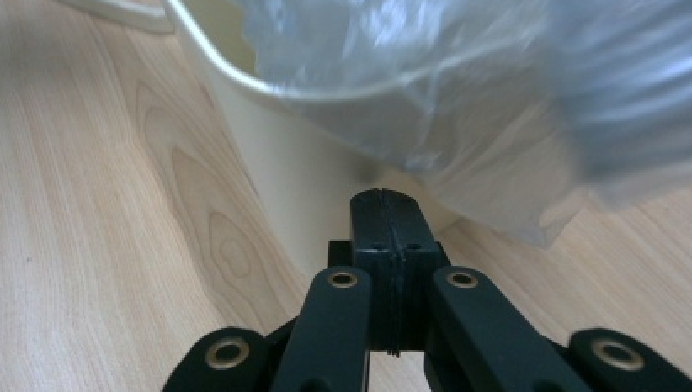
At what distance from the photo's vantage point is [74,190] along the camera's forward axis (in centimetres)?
21.9

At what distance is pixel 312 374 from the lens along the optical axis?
0.05 metres

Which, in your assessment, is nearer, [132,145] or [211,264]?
[211,264]

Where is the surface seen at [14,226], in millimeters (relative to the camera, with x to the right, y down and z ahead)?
(-188, 17, 207)

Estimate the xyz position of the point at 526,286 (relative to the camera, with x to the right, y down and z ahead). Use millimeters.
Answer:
(98, 49, 197)

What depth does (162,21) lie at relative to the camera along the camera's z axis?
287 millimetres

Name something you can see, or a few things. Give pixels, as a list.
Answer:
- bin [303, 164]
- bag [462, 78]

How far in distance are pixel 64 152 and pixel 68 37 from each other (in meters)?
0.12

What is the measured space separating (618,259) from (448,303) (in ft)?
0.65

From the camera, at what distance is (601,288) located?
0.20 meters

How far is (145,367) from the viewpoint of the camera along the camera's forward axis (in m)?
0.17

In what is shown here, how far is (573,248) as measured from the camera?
20.9 cm

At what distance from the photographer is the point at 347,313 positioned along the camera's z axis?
0.06 meters

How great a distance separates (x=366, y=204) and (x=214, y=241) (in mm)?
128

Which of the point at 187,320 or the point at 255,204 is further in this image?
the point at 255,204

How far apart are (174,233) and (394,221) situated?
159 mm

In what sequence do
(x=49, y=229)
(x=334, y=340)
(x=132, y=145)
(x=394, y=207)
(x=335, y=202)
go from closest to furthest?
1. (x=334, y=340)
2. (x=394, y=207)
3. (x=335, y=202)
4. (x=49, y=229)
5. (x=132, y=145)

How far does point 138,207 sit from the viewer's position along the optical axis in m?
0.21
